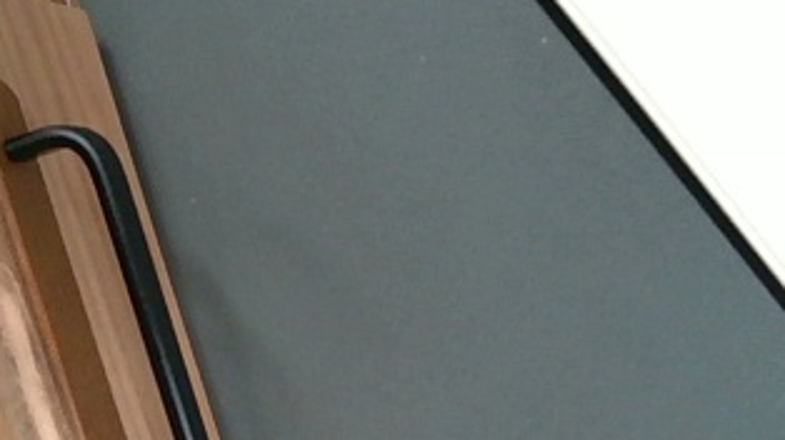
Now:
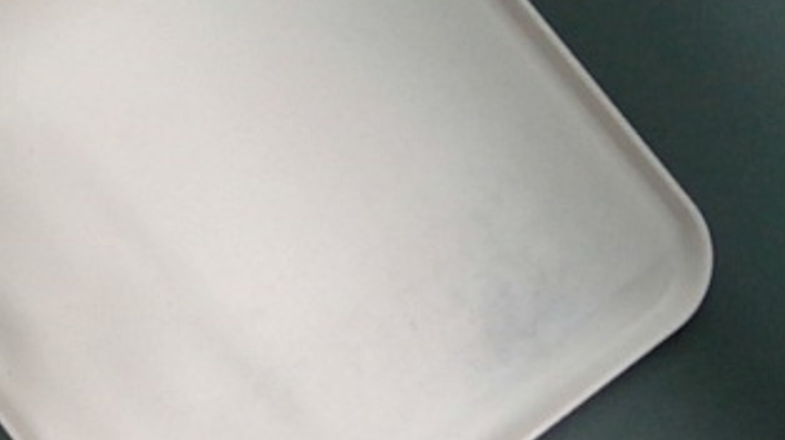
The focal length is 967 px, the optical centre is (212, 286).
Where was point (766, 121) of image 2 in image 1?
out of view
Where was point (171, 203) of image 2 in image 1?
out of view
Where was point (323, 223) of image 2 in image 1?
out of view
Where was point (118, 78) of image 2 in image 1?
out of view
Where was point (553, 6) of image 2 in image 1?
out of view
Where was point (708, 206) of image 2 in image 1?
out of view
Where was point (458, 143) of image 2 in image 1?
out of view
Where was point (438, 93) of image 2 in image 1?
out of view
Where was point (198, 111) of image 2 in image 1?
out of view
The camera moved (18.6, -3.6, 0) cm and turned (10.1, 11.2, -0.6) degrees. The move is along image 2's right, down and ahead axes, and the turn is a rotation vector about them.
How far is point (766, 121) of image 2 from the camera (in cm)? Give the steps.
Match in image 1: out of view, so can't triangulate
Estimated depth ≈ 37.8 cm
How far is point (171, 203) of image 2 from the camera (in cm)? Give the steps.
Match in image 1: out of view, so can't triangulate
Estimated depth ≈ 39.5 cm
